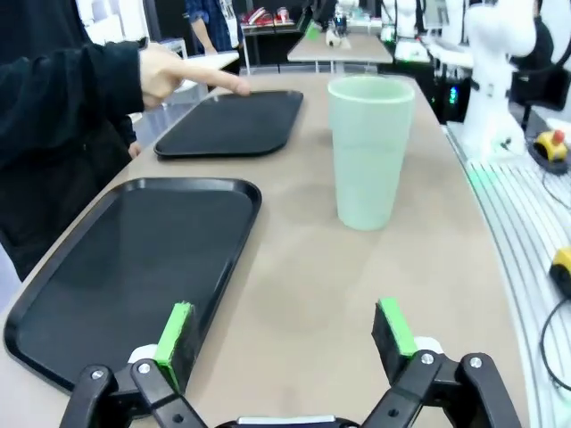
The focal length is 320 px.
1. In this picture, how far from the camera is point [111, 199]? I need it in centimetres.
46.8
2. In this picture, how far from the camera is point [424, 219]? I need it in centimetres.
38.2
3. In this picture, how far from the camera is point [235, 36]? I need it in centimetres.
213.3
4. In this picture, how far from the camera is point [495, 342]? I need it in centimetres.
24.0
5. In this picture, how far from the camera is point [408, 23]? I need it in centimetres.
155.0
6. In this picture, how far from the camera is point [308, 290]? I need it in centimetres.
31.4
